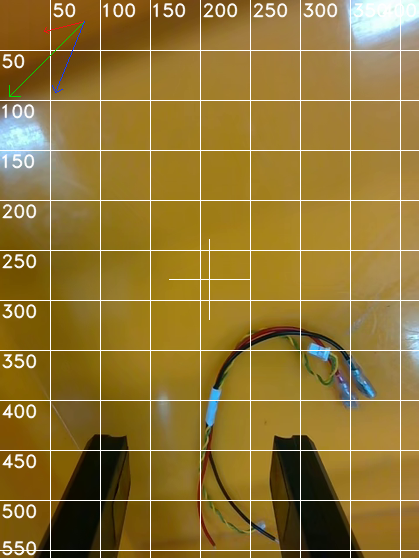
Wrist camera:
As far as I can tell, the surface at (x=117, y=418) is 18.2 cm from the camera.
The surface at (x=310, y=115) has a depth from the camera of 12.2 cm.
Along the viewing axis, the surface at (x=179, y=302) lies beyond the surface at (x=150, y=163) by 2.2 cm.
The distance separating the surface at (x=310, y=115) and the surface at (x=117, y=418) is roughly 16.8 cm.
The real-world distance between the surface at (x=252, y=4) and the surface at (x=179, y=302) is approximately 11.1 cm.
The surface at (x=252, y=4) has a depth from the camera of 11.0 cm.
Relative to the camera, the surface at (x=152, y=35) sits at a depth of 11.5 cm.
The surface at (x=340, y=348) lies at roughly 15.6 cm from the camera.
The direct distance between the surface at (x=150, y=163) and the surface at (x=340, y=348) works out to 11.5 cm.
